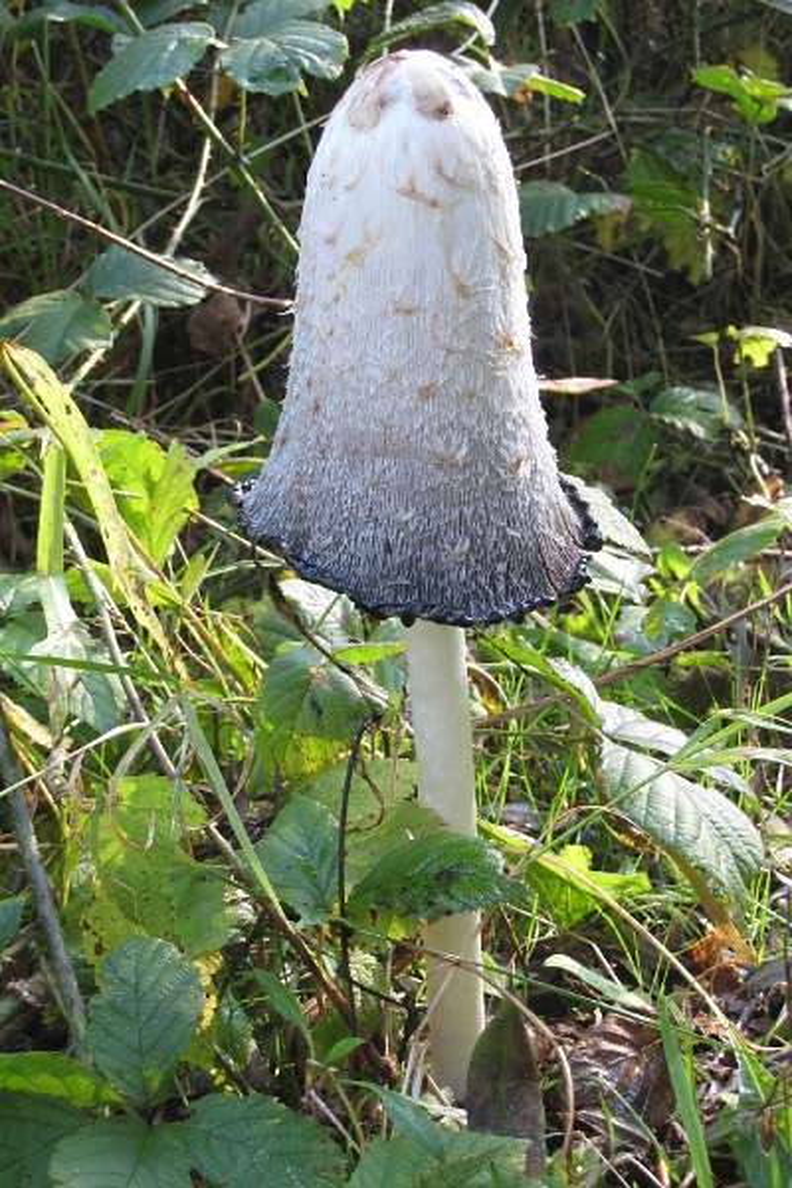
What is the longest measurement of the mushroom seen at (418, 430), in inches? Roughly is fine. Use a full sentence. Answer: At its longest, the mushroom seen at (418, 430) measures roughly 8 in.
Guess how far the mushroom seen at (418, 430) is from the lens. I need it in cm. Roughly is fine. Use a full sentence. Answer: In this image, the depth of the mushroom seen at (418, 430) is roughly 46 cm.
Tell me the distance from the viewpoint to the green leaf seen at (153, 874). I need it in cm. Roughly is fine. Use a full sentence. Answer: Measured from the camera, the green leaf seen at (153, 874) is 50 cm away.
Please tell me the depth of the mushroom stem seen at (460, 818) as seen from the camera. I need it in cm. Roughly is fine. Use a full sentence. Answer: From the viewpoint of this photo, the mushroom stem seen at (460, 818) is 52 cm away.
